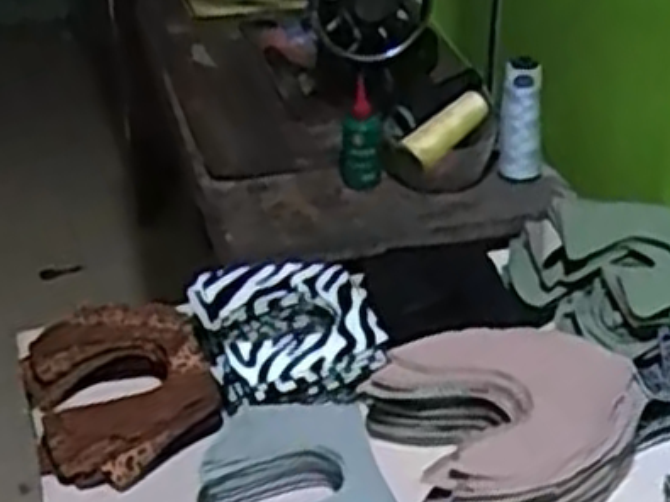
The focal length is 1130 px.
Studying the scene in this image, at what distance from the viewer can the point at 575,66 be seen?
1.231 m

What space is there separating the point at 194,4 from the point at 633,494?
108.7 centimetres

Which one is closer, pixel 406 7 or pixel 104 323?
pixel 104 323

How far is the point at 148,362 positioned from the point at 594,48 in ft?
1.935

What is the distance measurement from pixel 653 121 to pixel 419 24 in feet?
0.940

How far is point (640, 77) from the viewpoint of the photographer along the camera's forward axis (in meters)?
1.119

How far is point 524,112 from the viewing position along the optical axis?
45.76 inches

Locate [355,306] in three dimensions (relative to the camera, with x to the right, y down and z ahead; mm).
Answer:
(17, 45, 923)

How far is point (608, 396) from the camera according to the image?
78.1cm

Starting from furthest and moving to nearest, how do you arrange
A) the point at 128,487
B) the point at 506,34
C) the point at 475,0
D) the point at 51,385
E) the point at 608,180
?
the point at 475,0 → the point at 506,34 → the point at 608,180 → the point at 51,385 → the point at 128,487

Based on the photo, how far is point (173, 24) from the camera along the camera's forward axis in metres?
1.572

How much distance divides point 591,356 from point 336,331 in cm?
19.7

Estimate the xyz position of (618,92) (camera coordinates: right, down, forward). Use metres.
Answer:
(0.293, -0.164, 1.158)

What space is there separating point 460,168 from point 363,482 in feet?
1.644

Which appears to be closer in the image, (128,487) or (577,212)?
(128,487)

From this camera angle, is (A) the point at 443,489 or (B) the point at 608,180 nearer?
(A) the point at 443,489

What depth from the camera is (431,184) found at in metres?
1.174

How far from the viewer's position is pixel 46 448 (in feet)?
2.783

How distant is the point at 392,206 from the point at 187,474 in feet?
1.446

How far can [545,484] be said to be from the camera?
2.433 ft

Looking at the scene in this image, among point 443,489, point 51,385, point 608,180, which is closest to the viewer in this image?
point 443,489

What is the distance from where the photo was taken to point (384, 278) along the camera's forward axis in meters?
0.998

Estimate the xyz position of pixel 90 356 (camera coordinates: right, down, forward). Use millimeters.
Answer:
(-194, 84, 914)
